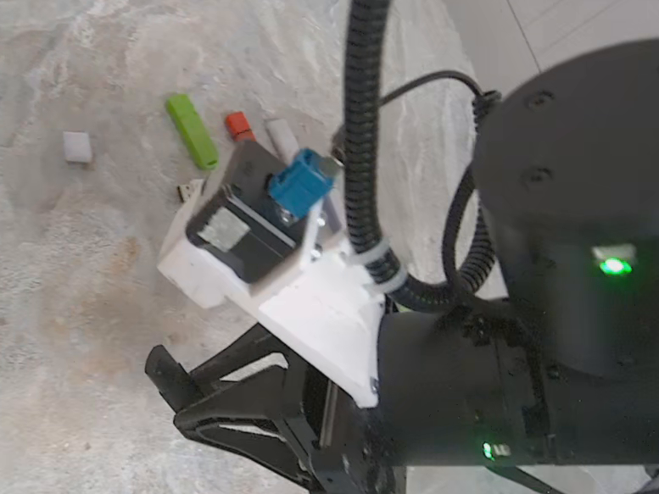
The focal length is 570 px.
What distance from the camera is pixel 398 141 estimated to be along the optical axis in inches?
24.44

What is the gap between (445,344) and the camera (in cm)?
20.8

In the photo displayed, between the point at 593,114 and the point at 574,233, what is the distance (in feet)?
0.092

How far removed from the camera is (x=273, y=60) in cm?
51.6

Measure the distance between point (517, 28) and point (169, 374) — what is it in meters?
0.677

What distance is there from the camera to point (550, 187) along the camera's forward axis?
0.484ft

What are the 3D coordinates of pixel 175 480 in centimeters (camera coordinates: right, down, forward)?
(-8.9, 12.8, 31.5)

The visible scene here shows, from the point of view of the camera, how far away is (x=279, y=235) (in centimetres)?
18.6

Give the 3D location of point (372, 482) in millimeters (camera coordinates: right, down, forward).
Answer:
(14, 82, 216)

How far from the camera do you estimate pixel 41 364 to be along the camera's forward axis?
28.0cm

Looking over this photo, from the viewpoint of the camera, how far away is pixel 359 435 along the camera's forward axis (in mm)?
210

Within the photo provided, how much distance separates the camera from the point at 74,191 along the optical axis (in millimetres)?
331

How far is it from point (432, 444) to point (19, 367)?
8.11 inches

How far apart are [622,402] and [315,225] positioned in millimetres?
102

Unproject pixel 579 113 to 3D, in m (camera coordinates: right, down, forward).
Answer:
(0.055, -0.029, 0.155)

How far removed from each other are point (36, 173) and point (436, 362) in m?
0.250

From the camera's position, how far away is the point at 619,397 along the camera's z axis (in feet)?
0.637

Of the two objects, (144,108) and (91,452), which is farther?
(144,108)

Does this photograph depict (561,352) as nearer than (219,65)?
Yes

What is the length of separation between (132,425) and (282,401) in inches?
5.48

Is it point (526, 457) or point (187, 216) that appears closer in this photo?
point (187, 216)

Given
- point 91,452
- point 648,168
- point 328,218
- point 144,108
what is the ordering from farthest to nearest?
point 144,108 → point 91,452 → point 328,218 → point 648,168

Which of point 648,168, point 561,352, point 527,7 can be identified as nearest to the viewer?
point 648,168
